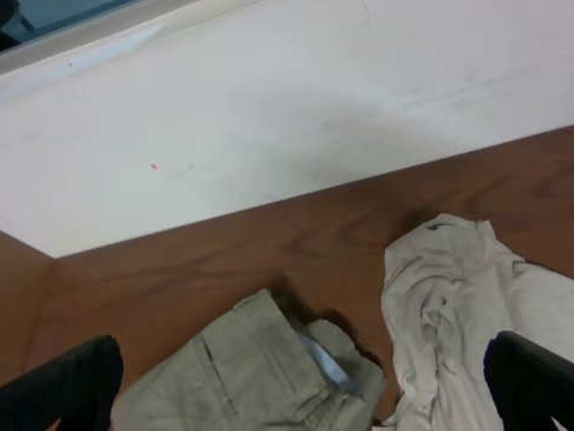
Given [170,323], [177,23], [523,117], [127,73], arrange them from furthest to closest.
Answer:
[170,323], [523,117], [127,73], [177,23]

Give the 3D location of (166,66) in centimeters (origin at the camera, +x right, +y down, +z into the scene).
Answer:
(-14.7, -18.2, 48.0)

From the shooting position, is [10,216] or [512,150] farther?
[10,216]

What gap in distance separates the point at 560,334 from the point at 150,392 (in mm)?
515

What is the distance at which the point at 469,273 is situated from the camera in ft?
1.79

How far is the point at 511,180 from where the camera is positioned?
23.49 inches

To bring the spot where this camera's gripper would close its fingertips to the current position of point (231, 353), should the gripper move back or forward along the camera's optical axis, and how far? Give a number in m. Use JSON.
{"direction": "forward", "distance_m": 0.403}

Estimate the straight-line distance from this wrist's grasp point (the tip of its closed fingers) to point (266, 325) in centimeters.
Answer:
43.2

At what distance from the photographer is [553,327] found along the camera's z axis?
1.562ft

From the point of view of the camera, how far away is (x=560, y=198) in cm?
55.7

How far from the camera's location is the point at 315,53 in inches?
18.72

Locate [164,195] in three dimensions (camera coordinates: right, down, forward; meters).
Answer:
(-0.215, -0.035, 0.692)

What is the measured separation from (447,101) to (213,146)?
353 millimetres

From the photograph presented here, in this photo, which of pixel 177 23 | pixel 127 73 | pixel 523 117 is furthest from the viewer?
pixel 523 117

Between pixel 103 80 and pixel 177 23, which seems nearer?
pixel 177 23

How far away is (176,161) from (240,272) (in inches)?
8.42

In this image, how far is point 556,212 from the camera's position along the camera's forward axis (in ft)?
1.80

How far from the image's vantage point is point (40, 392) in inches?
2.72

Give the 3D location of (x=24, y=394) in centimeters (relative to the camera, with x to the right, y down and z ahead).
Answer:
(-4.4, 3.0, 6.6)

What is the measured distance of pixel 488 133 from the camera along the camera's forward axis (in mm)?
612

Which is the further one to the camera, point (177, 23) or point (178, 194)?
point (178, 194)

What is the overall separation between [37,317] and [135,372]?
279 mm

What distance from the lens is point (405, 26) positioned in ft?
1.48

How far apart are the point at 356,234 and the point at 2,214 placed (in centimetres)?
62.6

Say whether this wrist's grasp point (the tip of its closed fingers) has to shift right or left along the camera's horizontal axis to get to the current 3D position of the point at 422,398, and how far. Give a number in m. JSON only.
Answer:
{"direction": "right", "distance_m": 0.170}

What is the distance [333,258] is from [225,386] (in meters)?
0.26

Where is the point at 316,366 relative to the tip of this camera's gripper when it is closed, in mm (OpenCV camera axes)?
(31, 145, 362)
